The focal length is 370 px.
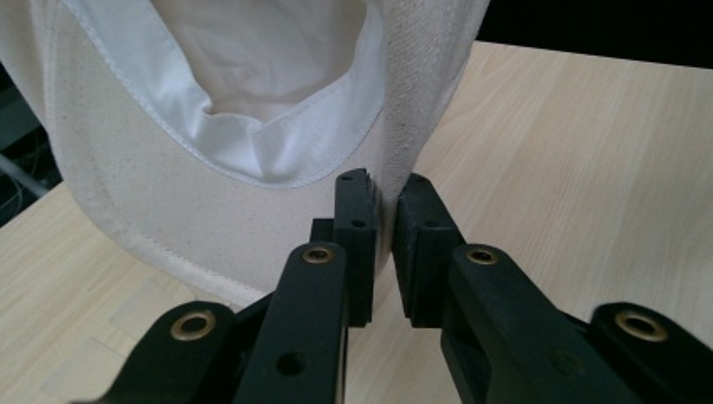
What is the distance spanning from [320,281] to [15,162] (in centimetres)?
188.3

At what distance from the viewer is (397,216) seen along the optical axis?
0.103m

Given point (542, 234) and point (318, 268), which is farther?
point (542, 234)

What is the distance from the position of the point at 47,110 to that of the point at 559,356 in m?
0.231

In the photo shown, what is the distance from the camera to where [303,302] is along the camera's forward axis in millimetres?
63

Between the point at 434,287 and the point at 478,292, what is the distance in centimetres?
2.3

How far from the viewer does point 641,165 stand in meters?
0.263

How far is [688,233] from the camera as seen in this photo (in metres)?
0.226

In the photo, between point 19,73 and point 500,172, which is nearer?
point 19,73

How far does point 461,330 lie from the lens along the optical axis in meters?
0.077

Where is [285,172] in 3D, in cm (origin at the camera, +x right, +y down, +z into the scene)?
(-3.7, -1.5, 18.6)

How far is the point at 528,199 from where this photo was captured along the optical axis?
0.868 feet

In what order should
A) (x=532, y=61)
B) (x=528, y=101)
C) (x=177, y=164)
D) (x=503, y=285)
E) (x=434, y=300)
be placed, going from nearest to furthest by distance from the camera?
(x=503, y=285)
(x=434, y=300)
(x=177, y=164)
(x=528, y=101)
(x=532, y=61)

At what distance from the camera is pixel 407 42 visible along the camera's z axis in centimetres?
8.1

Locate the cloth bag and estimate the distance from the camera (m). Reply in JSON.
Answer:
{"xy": [253, 110], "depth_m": 0.194}

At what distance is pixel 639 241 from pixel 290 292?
0.829 feet

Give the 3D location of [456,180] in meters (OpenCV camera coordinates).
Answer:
(0.078, -0.017, 0.287)

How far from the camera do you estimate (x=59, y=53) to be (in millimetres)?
172
